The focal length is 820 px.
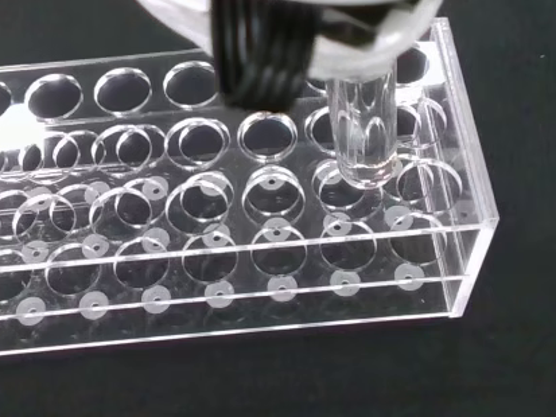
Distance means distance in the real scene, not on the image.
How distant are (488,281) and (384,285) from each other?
0.129 ft

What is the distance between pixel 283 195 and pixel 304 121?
3.4cm

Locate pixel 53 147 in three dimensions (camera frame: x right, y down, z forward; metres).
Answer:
(-0.087, -0.024, 0.313)

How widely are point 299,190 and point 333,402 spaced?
3.04 inches

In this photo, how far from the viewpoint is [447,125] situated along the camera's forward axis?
27.3 cm

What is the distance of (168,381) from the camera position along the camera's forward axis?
29.5 cm

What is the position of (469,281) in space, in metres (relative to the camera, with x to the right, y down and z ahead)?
(0.063, 0.024, 0.278)

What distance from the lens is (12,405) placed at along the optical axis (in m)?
0.292

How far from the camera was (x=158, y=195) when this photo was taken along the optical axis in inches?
12.23

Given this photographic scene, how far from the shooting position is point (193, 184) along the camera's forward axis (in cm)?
30.8

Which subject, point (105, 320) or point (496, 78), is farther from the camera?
point (496, 78)

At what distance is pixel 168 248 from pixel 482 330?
0.118 meters

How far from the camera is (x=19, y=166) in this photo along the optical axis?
0.320 metres

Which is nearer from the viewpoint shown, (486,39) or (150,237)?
(150,237)

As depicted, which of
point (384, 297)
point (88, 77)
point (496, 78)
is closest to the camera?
point (88, 77)

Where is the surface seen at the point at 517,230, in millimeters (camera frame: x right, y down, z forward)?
(92, 8, 322)

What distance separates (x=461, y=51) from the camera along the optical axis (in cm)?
36.7

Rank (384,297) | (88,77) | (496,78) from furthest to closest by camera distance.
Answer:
(496,78)
(384,297)
(88,77)

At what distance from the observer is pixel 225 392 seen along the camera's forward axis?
0.293 meters

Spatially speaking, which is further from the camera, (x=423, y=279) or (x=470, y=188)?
(x=423, y=279)

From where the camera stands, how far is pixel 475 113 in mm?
351

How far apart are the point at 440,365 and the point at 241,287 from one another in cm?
7.6
